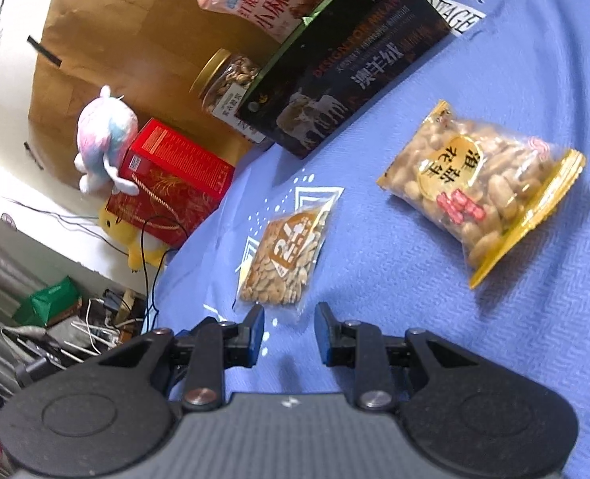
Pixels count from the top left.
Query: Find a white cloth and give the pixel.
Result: white cloth not found
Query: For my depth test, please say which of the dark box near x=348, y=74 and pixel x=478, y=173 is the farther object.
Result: the dark box near x=348, y=74
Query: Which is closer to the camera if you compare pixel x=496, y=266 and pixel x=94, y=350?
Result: pixel x=496, y=266
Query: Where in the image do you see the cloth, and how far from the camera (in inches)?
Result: x=495, y=344, 3.1 inches
